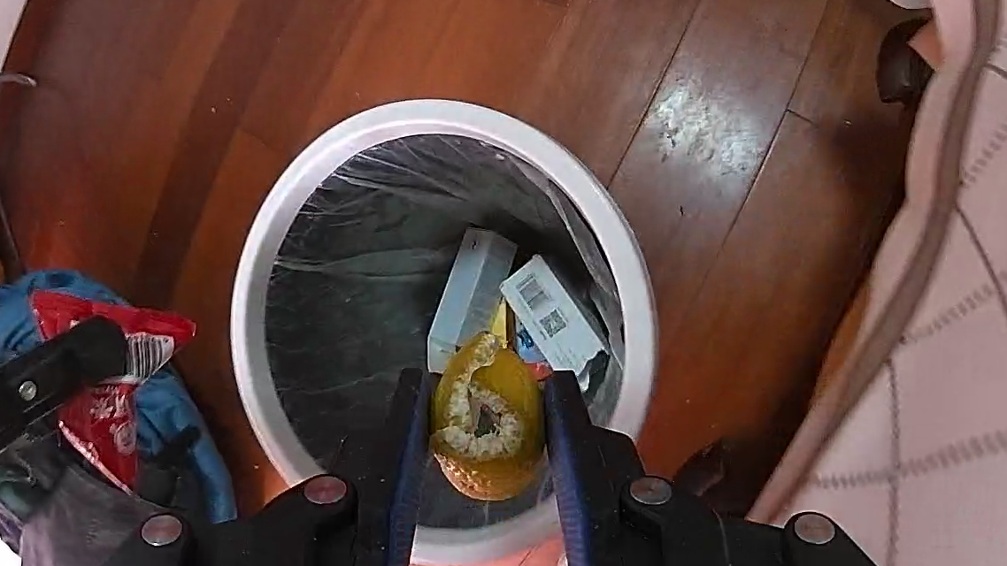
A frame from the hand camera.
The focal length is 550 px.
Input: how wide would u say the barcode box near column 546, row 310 is
Measure in metres. Reply in plain English.
Output: In reality, the barcode box near column 546, row 310 is 0.047 m wide.
Input: what depth is the yellow fruit near column 488, row 418 at
Measure in metres. Reply in plain English.
Output: The distance between the lens and the yellow fruit near column 488, row 418 is 0.110 m.
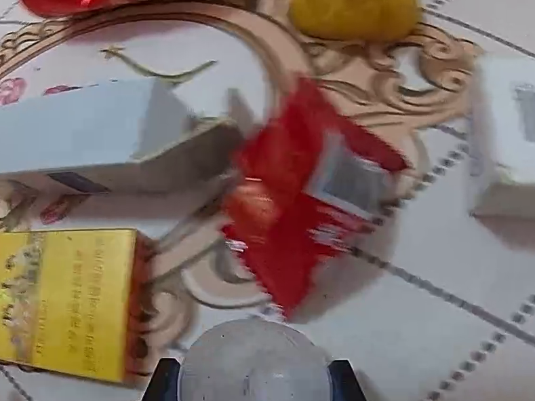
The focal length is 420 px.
Input: how wide would u say the red packet near column 314, row 187 is
Measure in metres. Reply in plain English.
Output: In reality, the red packet near column 314, row 187 is 0.056 m wide.
Input: what depth is the red packet near column 314, row 187 at
Measure in metres. Reply in plain English.
Output: The distance between the lens and the red packet near column 314, row 187 is 0.109 m.
